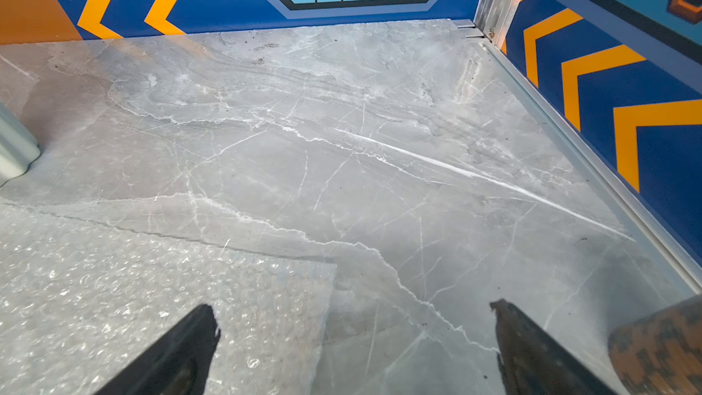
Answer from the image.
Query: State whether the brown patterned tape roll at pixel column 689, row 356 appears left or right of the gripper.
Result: right
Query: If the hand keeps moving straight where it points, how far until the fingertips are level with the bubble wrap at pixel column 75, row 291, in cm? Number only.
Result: 5.3
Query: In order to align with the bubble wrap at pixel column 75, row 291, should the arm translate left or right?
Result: left
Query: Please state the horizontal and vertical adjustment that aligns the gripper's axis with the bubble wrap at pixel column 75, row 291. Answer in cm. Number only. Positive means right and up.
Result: (-16.6, -5.2)
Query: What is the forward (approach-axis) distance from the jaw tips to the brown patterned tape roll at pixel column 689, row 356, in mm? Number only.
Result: 9
